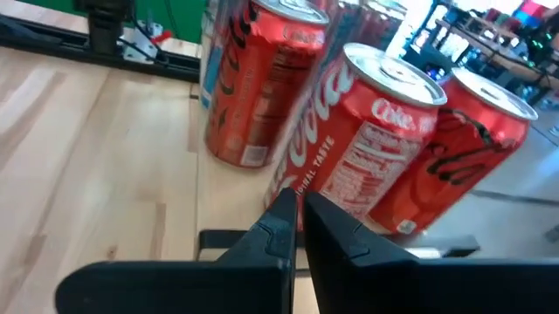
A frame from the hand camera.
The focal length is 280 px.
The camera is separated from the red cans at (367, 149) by 13.0 cm.
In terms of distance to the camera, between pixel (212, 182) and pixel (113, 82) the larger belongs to pixel (113, 82).
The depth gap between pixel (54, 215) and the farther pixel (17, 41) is 16.5 cm.
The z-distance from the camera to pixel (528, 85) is 272.8 cm.
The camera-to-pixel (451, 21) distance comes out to 318.1 cm.
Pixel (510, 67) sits 246.3 cm from the camera.
